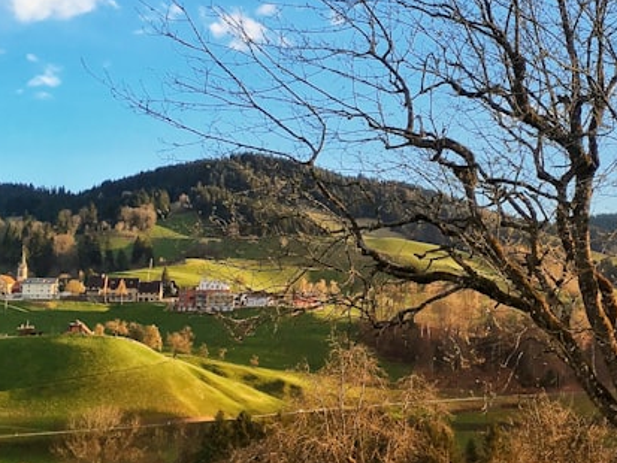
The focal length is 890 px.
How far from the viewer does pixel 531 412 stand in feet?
136

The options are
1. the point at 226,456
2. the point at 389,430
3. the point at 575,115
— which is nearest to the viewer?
the point at 575,115

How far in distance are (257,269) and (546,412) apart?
31114 mm

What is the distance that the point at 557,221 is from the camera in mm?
10947

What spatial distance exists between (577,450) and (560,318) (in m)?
32.1

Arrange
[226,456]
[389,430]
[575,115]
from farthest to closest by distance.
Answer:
[226,456], [389,430], [575,115]

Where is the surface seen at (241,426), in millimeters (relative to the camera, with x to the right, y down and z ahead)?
(-4738, 14602, 69522)

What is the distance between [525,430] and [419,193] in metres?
35.4

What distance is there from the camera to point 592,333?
11359mm

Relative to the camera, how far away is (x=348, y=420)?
40937 millimetres

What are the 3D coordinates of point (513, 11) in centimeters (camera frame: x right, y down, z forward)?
(254, -276, 1085)

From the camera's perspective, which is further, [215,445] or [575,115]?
[215,445]

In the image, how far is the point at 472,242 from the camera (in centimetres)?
1100

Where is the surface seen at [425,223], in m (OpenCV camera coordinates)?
(1.49, -0.10, 11.32)

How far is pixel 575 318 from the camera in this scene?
12.1 m

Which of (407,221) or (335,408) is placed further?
(335,408)

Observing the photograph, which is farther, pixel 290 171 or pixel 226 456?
pixel 226 456

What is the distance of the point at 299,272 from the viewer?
37.3ft

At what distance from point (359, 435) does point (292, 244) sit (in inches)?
1215

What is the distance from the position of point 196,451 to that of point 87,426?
8.70 m

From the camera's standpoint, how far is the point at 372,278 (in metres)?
11.9

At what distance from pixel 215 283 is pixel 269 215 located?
65.8 inches

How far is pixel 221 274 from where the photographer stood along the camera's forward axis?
39.5ft
